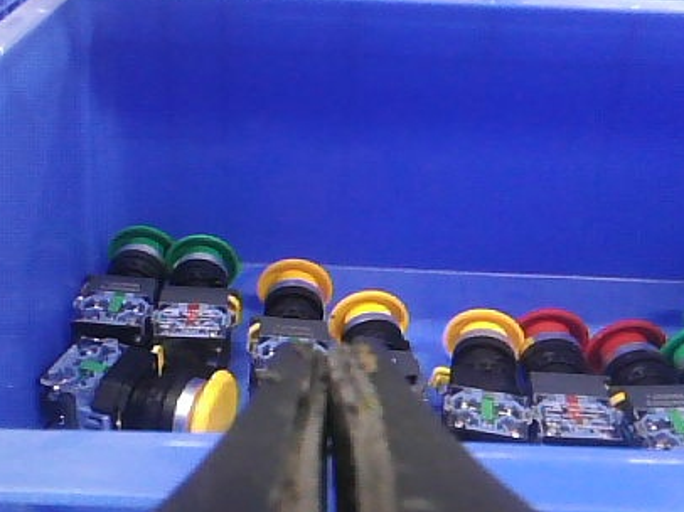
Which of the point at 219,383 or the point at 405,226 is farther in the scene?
the point at 405,226

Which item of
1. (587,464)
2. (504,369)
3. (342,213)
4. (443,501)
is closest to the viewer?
(443,501)

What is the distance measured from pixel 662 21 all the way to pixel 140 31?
10.19 inches

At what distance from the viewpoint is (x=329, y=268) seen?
1.564 feet

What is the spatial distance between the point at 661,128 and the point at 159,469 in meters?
0.378

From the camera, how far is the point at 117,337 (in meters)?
0.381

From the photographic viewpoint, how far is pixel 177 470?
14.0 cm

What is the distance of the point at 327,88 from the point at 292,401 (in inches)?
13.52

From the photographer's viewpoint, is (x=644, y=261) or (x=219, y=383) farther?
(x=644, y=261)

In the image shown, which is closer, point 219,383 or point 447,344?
point 219,383

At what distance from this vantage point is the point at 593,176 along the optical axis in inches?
17.96

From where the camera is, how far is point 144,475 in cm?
13.8

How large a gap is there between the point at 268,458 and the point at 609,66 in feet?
1.275

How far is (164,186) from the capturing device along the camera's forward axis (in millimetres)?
445

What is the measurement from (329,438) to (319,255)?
367 millimetres

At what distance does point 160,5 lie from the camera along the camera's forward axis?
397mm

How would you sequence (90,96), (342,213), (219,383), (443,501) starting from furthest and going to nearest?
1. (342,213)
2. (90,96)
3. (219,383)
4. (443,501)

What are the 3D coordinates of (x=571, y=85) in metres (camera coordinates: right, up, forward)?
(0.119, 0.088, 0.428)

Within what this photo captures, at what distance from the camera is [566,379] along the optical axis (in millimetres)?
371

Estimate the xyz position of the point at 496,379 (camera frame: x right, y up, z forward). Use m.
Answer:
(0.067, -0.053, 0.366)

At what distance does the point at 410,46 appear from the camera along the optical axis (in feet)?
1.352

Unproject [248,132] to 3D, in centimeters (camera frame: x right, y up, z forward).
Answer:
(-4.9, 6.5, 43.2)
